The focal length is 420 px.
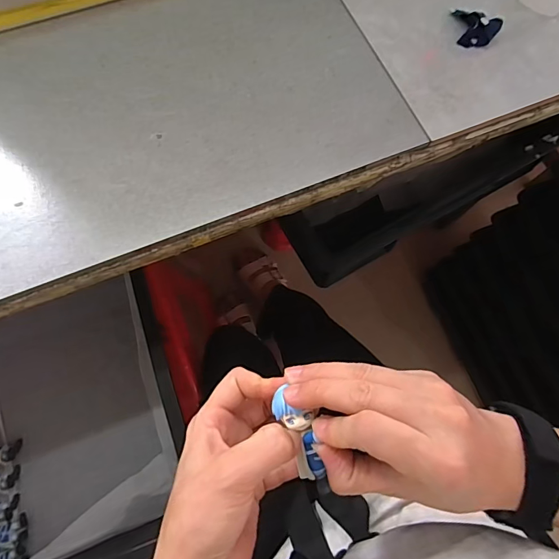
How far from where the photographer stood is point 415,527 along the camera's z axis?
30.5cm

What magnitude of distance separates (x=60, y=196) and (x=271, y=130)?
18.1 centimetres

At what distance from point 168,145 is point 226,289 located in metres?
0.713

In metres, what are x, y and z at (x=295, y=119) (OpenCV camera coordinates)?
(0.014, -0.139, 0.352)

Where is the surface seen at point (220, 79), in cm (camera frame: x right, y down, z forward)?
(-5.3, -18.0, 36.0)

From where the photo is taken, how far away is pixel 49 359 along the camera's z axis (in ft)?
1.841

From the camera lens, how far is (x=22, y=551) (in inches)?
19.74

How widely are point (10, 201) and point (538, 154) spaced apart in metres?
0.601

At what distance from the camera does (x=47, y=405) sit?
0.553m

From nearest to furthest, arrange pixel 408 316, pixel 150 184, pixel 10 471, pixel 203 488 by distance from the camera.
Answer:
pixel 203 488
pixel 150 184
pixel 10 471
pixel 408 316

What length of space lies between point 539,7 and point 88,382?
2.149 ft

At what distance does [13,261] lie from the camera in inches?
12.26

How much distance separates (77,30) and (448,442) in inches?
17.39

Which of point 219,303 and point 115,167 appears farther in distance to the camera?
point 219,303

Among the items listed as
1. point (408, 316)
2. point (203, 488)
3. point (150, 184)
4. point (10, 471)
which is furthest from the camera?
point (408, 316)

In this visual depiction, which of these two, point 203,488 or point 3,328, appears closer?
point 203,488

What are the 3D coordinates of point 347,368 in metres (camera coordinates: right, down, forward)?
(0.038, 0.049, 0.244)

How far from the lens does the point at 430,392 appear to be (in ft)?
0.746

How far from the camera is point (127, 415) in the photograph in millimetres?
550

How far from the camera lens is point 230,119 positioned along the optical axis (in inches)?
13.75

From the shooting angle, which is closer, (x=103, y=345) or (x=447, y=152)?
(x=447, y=152)

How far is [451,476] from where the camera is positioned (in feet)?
0.668

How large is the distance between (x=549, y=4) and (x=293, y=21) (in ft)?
0.777
